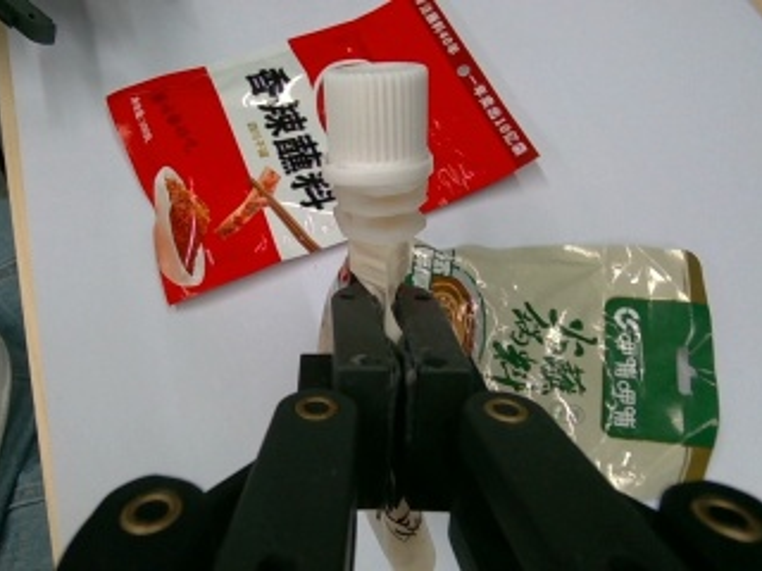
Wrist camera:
### Check the length of the green label. Roughly is fine.
About 0.07 metres.

### Let me know the depth of the green label. Roughly is fine.
About 0.26 metres.

